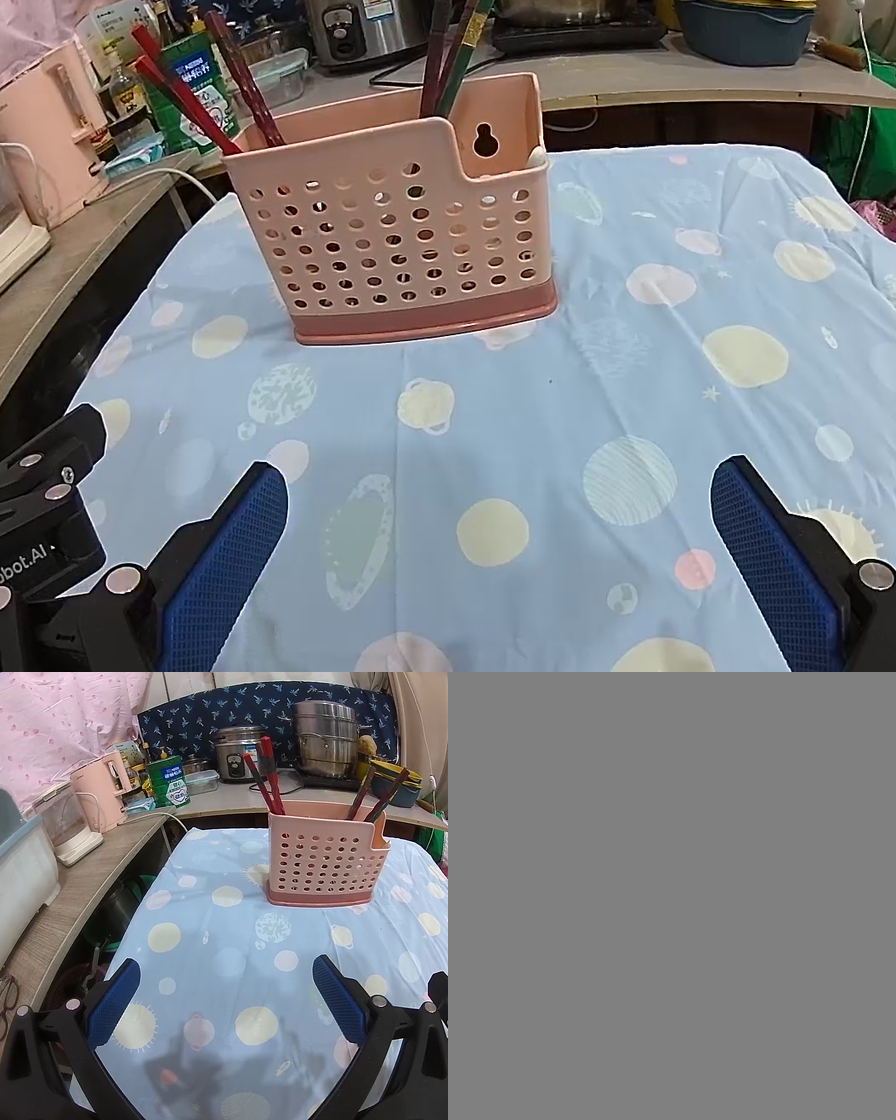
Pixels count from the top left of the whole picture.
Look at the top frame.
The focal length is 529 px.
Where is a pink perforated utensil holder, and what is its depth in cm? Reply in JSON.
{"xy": [405, 234], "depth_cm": 29.5}
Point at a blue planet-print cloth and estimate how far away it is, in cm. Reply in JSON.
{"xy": [584, 387], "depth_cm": 29.3}
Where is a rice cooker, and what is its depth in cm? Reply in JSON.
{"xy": [362, 5], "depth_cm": 76.9}
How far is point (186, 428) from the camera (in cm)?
30.2
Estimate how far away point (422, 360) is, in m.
0.327
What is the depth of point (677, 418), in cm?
26.8
